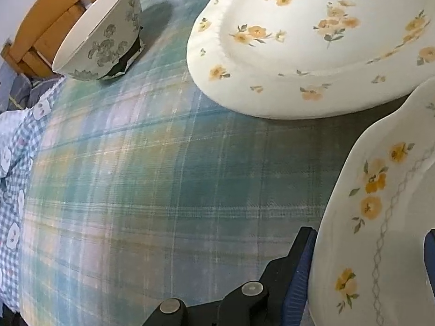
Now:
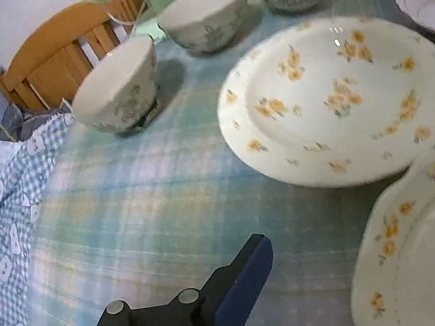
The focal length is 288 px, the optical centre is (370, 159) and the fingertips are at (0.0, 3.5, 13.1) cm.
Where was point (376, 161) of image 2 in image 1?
[364, 86]
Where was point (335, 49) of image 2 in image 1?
out of view
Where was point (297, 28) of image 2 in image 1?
out of view
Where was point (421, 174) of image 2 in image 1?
[423, 108]
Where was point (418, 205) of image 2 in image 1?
[417, 150]
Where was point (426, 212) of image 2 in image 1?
[428, 159]
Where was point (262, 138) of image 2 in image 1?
[228, 65]
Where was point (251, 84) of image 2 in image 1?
[230, 10]
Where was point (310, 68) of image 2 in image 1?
out of view
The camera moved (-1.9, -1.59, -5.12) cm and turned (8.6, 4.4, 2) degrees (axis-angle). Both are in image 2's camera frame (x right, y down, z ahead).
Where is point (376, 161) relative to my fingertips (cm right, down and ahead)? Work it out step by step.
Match in image 1: (364, 86)
Lens distortion: small
Without the rotation = (364, 86) rotated by (-8.6, -4.4, -2) degrees = (340, 131)
Shift in x = 340 - 376 = -36 px
Pixels from centre = 340 - 370 = -30 px
Depth = (focal length · move right - pixels from centre · move ahead) / shift = (288 · (-1.9) - (-30) · (-5.12)) / (-36) = (-547.2 - 153.6) / (-36) = -700.8 / (-36) = 19.5 cm
Right of the camera = (x - centre x) · depth / focal length = (376 - 370) · 19.5 / 288 = 0.4 cm
Down from the camera = (y - centre y) · depth / focal length = (161 - 159) · 19.5 / 288 = 0.1 cm
From the fingertips = (right, down, depth) - fingertips = (0.4, 0.1, 19.5) - (0.0, 3.5, 13.1) = (0.4, -3.4, 6.4) cm
Is that point where the fingertips would close? no
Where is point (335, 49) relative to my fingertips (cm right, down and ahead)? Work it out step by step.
Match in image 1: out of view, so can't triangulate
Depth ≈ 28.7 cm
Right of the camera ≈ -3.7 cm
Down from the camera ≈ -11.6 cm
From the fingertips = (right, down, depth) - fingertips = (-3.7, -11.6, 28.7) - (0.0, 3.5, 13.1) = (-3.7, -15.1, 15.6) cm
Is that point where the fingertips would close? no
